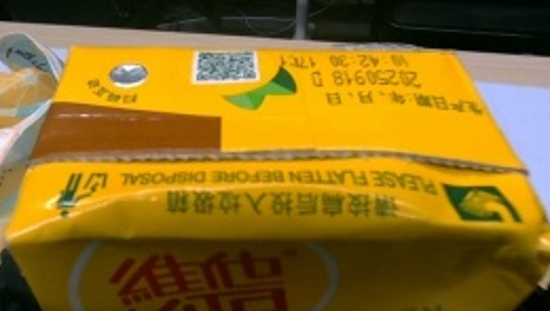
pixel <449, 159> depth from viewpoint = 0.065 metres
more remote of pixel <548, 155> and the carton at <267, 238> = pixel <548, 155>
pixel <464, 267> → the carton at <267, 238> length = 0.026 metres
pixel <123, 278> to pixel <360, 111> straight line = 0.041 metres
pixel <485, 15> depth from viewpoint = 1.024 metres
